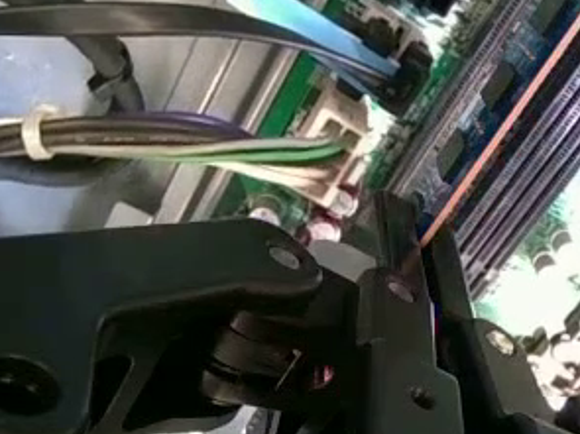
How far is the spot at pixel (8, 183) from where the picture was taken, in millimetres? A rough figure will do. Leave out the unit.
206
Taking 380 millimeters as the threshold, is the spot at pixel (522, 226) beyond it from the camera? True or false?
False
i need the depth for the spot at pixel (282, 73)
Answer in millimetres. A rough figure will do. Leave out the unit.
180
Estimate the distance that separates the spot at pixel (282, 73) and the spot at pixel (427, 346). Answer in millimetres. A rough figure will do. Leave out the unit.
92
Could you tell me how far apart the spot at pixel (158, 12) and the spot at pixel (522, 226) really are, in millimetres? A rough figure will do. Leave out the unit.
97
